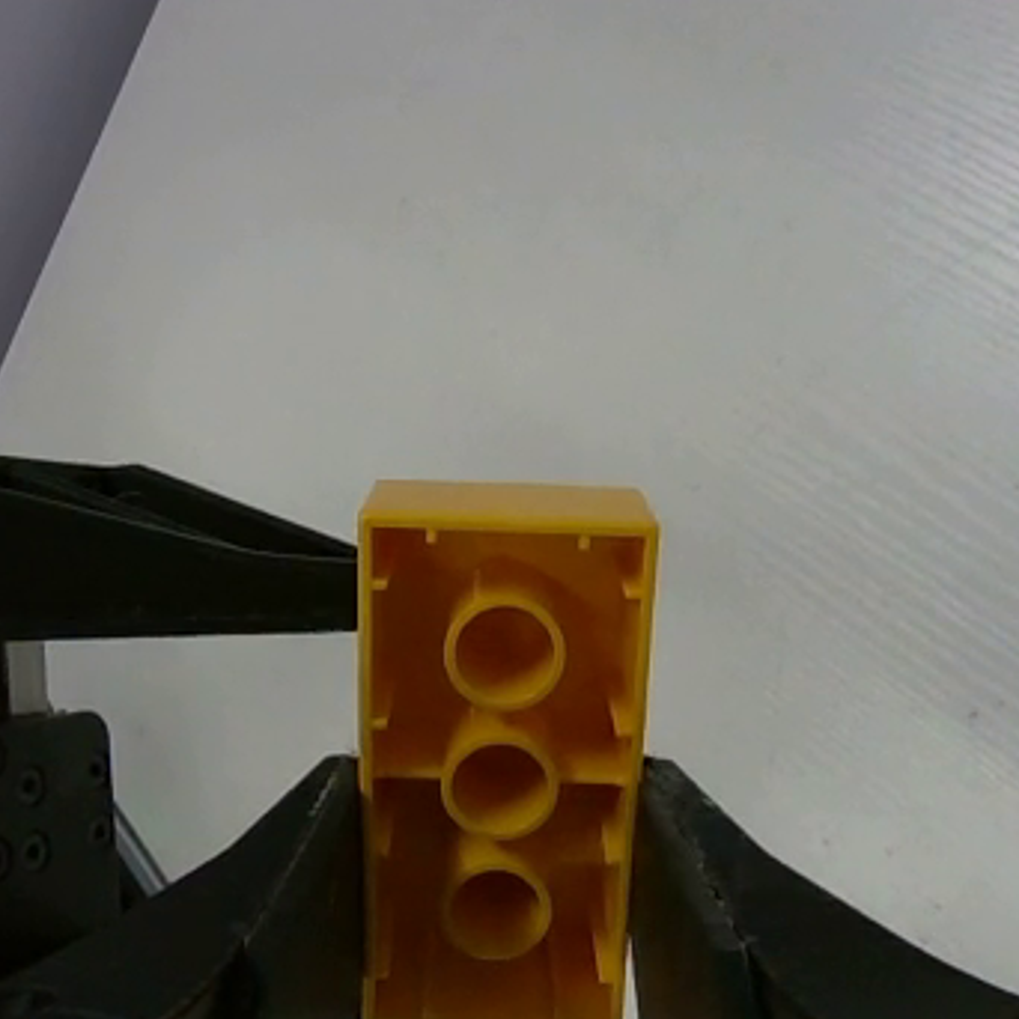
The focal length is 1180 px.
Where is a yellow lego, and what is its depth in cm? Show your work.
Pixel: (502, 591)
Edges: (363, 755), (640, 760)
Apparent size = sqrt((640 - 363)^2 + (760 - 755)^2) = 277 px
True size ≈ 3.1 cm
Depth = focal length * true size / apparent size = 1180 * 3.1 / 277 = 13.2 cm
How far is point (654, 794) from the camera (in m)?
0.12
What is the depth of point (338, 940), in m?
0.12
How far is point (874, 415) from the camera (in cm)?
32.8
